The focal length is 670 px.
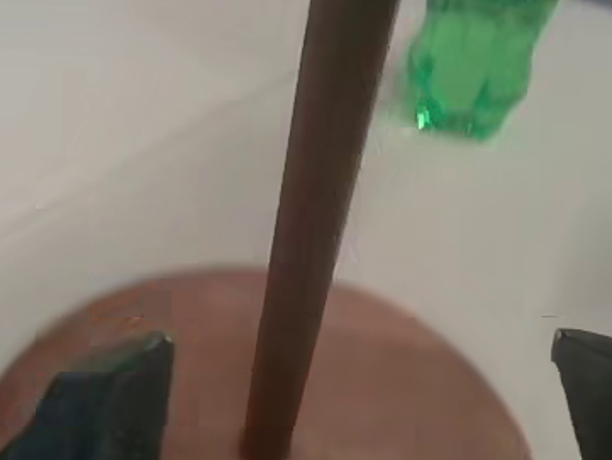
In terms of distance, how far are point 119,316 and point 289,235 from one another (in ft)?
0.316

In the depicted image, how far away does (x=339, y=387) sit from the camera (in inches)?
7.21

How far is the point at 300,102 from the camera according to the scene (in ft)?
0.318

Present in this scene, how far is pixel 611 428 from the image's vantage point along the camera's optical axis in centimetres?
8.3

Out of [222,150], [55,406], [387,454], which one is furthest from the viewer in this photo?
[222,150]

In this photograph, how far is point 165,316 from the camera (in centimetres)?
19.3

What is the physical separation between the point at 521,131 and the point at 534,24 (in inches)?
2.54

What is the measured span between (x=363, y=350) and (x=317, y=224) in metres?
0.096

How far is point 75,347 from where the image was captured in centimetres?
17.8

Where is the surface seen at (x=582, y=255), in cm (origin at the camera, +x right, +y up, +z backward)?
(11.3, -1.1, -27.4)

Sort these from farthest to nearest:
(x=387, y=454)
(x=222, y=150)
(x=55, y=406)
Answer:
(x=222, y=150)
(x=387, y=454)
(x=55, y=406)

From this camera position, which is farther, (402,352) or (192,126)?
(192,126)

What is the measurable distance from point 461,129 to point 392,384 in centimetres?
18.5

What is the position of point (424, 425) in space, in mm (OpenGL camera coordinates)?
(32, -53, -177)

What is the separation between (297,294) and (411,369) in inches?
3.28

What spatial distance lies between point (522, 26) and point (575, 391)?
0.243 metres

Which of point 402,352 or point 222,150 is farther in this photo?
point 222,150

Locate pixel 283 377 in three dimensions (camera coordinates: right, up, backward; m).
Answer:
(-0.005, -0.032, -0.144)

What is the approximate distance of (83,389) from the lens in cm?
7.5

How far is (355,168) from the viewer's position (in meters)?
0.104

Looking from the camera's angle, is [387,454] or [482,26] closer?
[387,454]

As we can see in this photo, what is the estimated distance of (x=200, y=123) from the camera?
309mm

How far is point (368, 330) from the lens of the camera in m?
0.203
